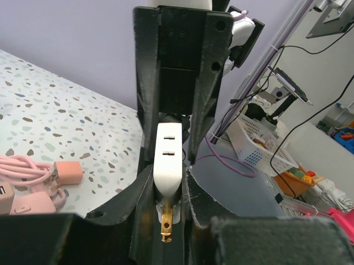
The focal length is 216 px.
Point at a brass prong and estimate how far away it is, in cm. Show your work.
Location: (166, 227)
Endpoints: (166, 242), (167, 206)
Apparent size = √((167 − 166)² + (242 − 206)²) = 36 px
Real size ≈ 2.0 cm
Distance from the camera = focal length × real size / apparent size = 216 × 2.0 / 36 = 12.0 cm
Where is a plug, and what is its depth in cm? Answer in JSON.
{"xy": [169, 157], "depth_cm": 12.8}
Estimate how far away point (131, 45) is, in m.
0.721
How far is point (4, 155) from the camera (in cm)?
37.5
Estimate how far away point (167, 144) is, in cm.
13.6
